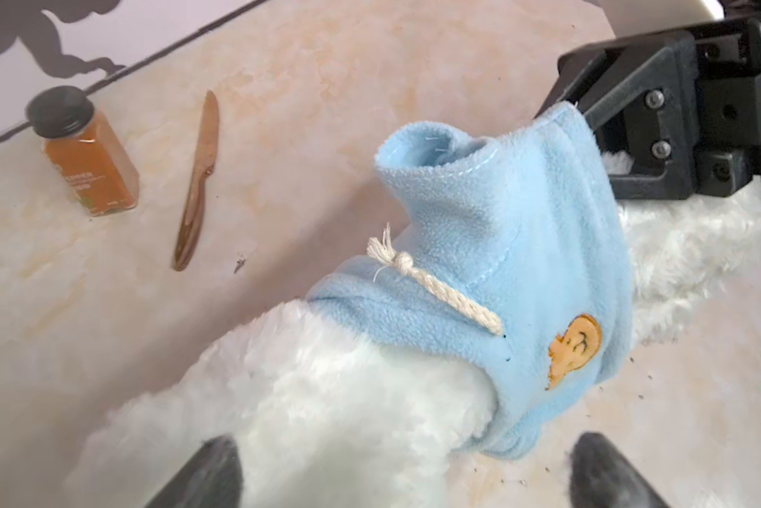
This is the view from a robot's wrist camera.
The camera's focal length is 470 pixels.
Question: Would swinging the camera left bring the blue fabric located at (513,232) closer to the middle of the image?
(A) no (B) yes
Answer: A

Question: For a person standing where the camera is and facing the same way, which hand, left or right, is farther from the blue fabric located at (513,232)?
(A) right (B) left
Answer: B

